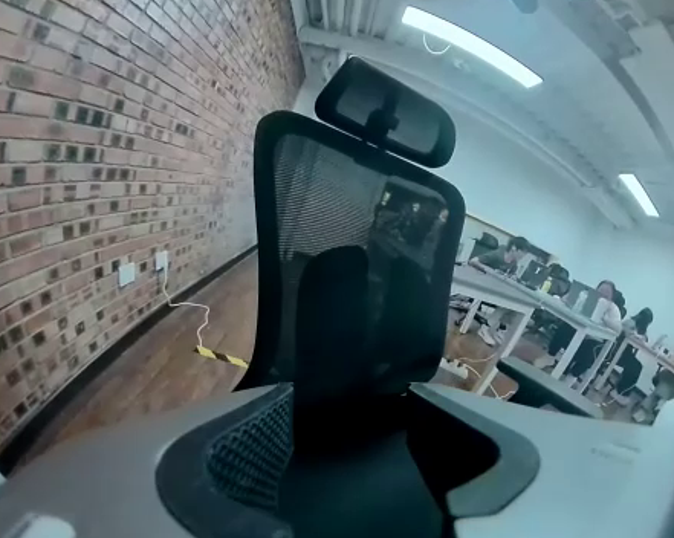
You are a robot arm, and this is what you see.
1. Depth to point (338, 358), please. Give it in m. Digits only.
0.41
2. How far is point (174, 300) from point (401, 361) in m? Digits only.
1.41
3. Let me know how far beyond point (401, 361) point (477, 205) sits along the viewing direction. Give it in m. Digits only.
2.28
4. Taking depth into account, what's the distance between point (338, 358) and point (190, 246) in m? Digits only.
1.34
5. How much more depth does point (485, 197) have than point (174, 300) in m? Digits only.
1.42
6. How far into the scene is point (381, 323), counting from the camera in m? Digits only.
0.44
